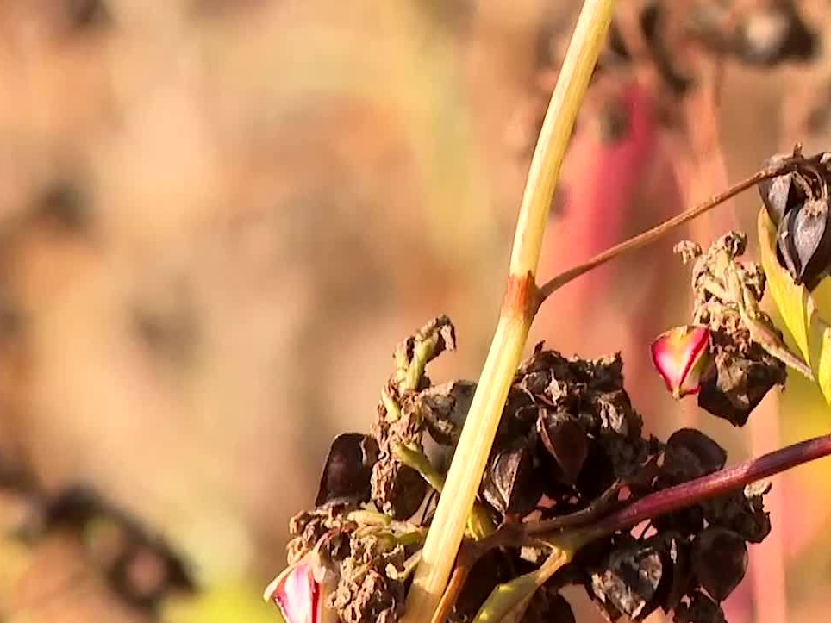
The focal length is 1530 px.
The real-world length of the thin twig located at (x=660, y=227) comes to approximately 17 millimeters.
Measured in 3D, the distance from the cluster of dried seeds located at (x=521, y=492) to the thin twig located at (x=660, y=227) is 19 millimeters.
The pink flower petal located at (x=306, y=603) has a depth from the camera of 95 millimeters.
